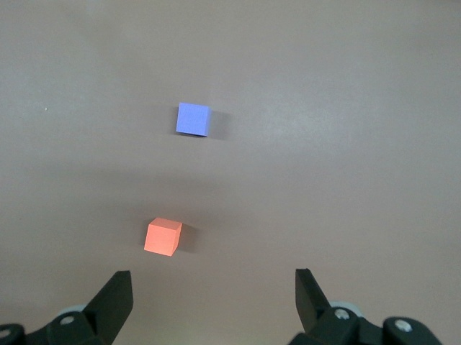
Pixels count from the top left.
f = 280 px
How far is the blue block located at <194, 116> from the tool's pointing line, up or down, in the wrist camera image? Measure in centimeters. No need to be exact.
=> Up: 13 cm
Would the hand remain short of the blue block located at <194, 116> following a 20 cm forward move along its axis?
=> Yep
Side of the blue block located at <194, 116> with respect to the end effector: left or right?
=> Left
